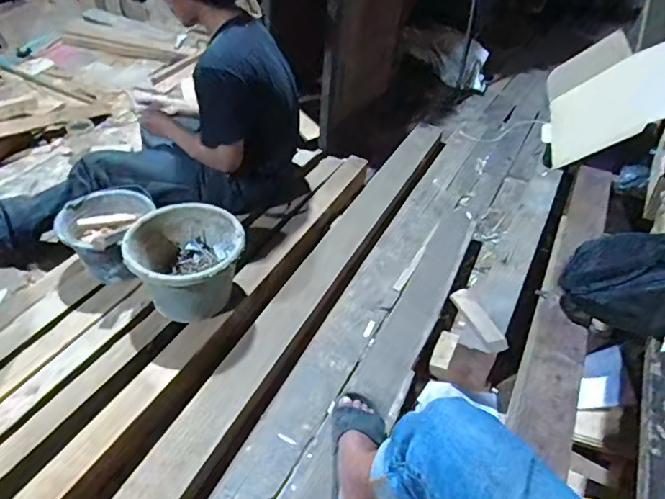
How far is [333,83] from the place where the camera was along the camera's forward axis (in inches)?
81.72

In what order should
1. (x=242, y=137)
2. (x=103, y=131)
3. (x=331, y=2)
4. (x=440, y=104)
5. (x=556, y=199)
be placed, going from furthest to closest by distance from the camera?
1. (x=440, y=104)
2. (x=103, y=131)
3. (x=331, y=2)
4. (x=556, y=199)
5. (x=242, y=137)

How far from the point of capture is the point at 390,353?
1.28 m

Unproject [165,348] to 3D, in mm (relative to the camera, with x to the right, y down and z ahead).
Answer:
(-406, 239, 1260)

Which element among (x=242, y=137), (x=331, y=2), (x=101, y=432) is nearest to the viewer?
(x=101, y=432)

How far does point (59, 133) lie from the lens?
2.01 m

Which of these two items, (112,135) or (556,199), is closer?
(556,199)

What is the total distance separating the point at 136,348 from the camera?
1233 millimetres

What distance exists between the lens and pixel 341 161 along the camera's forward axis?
2014 millimetres

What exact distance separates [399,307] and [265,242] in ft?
1.56

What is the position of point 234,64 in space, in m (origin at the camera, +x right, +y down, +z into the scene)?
(-0.246, -0.467, 1.290)

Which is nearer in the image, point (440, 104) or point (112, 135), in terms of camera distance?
point (112, 135)

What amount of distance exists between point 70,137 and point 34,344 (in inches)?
41.59

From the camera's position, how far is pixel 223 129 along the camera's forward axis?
4.548ft

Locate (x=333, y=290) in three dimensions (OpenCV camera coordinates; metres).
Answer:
(0.003, 0.121, 1.535)

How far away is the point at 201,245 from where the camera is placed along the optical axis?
1.36 m

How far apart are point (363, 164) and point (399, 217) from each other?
12.25 inches

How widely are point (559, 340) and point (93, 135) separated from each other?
1861 millimetres

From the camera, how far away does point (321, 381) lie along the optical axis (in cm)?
134.0

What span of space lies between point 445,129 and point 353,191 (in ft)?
2.05

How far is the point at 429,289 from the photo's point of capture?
4.649 ft

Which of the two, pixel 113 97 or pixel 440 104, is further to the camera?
pixel 440 104

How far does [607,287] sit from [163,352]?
3.177ft
